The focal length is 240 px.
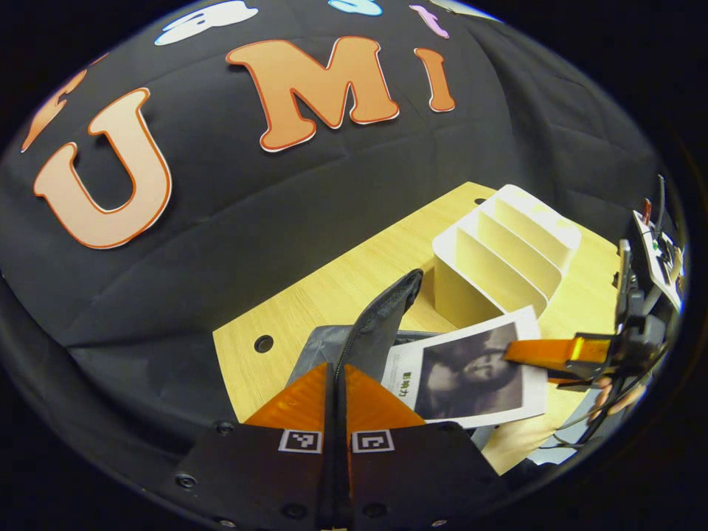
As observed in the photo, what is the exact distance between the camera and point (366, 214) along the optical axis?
28.34 inches

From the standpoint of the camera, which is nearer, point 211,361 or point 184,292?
point 184,292

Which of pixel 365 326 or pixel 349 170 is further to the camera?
pixel 349 170

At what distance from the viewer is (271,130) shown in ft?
1.277

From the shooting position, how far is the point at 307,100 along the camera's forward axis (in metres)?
0.384

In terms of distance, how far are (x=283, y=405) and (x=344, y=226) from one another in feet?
2.117

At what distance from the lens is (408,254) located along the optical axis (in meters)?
0.713

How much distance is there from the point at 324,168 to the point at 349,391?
552mm

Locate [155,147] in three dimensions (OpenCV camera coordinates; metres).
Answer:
(-0.354, -0.253, 0.260)

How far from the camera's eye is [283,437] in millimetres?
57

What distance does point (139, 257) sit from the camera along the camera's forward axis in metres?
0.358

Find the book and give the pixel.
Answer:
[472,372]

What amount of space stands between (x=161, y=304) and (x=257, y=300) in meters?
0.294

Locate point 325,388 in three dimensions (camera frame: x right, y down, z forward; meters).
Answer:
(-0.013, 0.070, 0.104)

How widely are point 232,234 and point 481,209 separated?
22.31 inches

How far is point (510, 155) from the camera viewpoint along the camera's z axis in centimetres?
94.2

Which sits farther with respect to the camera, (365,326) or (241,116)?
(241,116)

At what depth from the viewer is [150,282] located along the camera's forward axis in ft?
1.334
